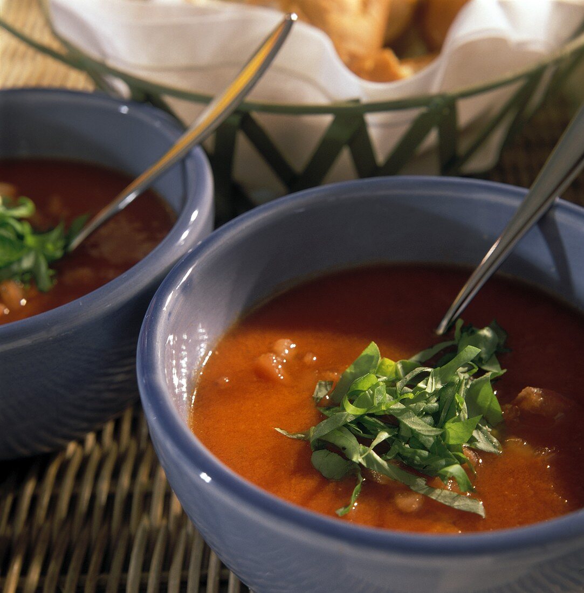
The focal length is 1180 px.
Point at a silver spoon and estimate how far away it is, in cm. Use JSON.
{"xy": [198, 125], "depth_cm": 40.7}
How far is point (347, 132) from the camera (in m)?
0.424
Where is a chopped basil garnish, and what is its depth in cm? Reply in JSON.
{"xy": [413, 415], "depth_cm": 31.8}
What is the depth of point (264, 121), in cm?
44.6
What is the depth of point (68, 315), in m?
0.342
